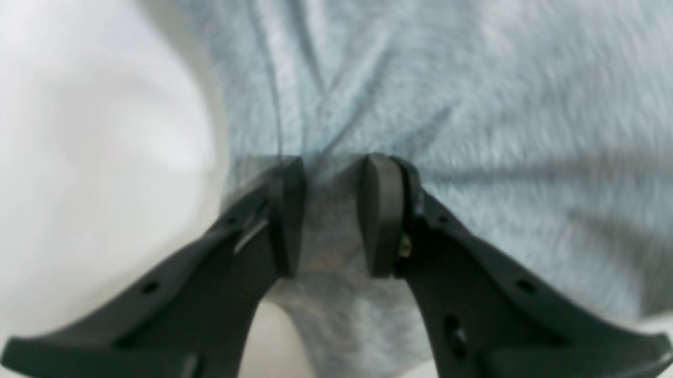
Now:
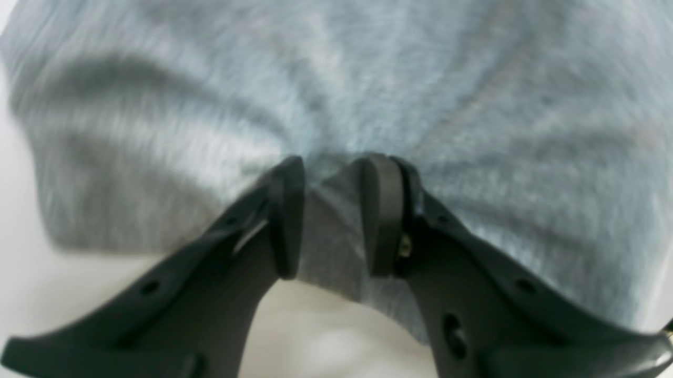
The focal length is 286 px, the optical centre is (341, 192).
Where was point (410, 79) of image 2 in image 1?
[479, 154]
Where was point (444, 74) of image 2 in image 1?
[510, 150]
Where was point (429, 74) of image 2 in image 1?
[496, 150]
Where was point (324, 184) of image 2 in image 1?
moved
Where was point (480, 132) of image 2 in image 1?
[543, 205]
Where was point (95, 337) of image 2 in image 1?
on the gripper
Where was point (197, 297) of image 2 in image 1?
on the gripper
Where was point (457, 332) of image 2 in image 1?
on the gripper
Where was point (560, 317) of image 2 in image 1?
on the gripper
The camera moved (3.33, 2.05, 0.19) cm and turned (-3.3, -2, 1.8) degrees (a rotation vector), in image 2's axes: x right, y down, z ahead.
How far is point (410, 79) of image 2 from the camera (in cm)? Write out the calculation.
Same point in image 1: (479, 154)
Lens distortion: small
Corrected for the turn = (479, 154) rotated by (3.3, 2, -1.8) degrees = (491, 132)
Parallax in x = 491 - 410 = 81 px
Pixels from centre = 491 - 341 = 150 px
Depth = (focal length · move right - pixels from centre · move ahead) / parallax = (286 · 3.33 - 150 · 0.19) / 81 = (952.38 - 28.5) / 81 = 923.88 / 81 = 11.4 cm
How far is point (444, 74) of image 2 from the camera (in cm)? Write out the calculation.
Same point in image 1: (510, 150)
Lens distortion: small
Corrected for the turn = (510, 150) rotated by (3.3, 2, -1.8) degrees = (524, 126)
Parallax in x = 524 - 444 = 80 px
Pixels from centre = 524 - 341 = 183 px
Depth = (focal length · move right - pixels from centre · move ahead) / parallax = (286 · 3.33 - 183 · 0.19) / 80 = (952.38 - 34.77) / 80 = 917.61 / 80 = 11.5 cm
